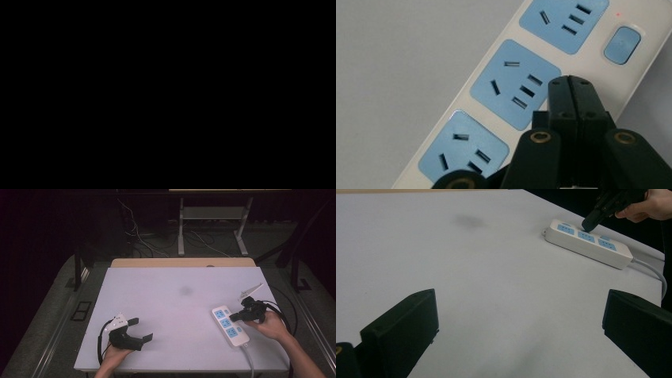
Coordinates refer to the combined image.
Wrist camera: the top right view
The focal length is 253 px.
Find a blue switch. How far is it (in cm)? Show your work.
Position in the image: (621, 43)
Edge pixels: (612, 60), (632, 29)
Size in the image = sqrt((632 - 612)^2 + (60 - 29)^2) = 37 px
Physical size: about 1.7 cm
Depth = focal length * physical size / size in the image = 253 * 1.7 / 37 = 11.6 cm
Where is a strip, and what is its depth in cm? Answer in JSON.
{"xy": [563, 65], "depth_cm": 11.7}
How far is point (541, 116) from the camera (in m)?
0.088
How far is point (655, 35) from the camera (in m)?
0.114
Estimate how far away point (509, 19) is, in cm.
16.2
